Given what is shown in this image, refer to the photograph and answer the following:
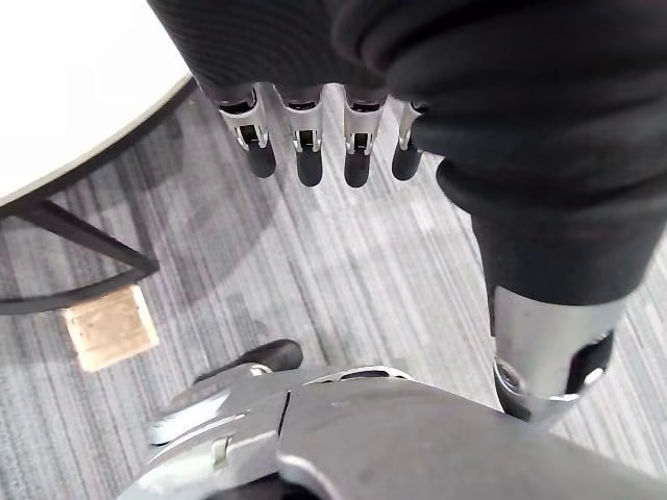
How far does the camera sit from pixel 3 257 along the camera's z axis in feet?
1.967

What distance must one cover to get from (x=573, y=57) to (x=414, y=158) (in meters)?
0.129

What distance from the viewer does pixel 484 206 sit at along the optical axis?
62mm

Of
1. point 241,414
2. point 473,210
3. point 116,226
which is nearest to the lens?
point 473,210

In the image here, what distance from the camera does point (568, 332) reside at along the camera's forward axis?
0.068m

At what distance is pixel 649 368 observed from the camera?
2.246 ft

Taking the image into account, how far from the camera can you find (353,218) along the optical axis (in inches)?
26.01

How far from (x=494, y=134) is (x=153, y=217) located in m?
0.705

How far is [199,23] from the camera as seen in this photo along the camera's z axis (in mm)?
71

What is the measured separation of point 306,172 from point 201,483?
168mm

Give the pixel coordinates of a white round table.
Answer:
(74, 82)

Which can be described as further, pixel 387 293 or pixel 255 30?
pixel 387 293

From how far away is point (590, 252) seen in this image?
0.186 feet

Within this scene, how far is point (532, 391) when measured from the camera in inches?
3.24

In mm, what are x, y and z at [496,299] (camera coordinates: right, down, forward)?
(37, 10, 76)

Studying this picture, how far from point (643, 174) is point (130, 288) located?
0.714 metres

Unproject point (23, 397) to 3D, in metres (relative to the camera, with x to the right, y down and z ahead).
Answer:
(-0.580, 0.250, 0.565)

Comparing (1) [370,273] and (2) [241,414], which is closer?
(2) [241,414]
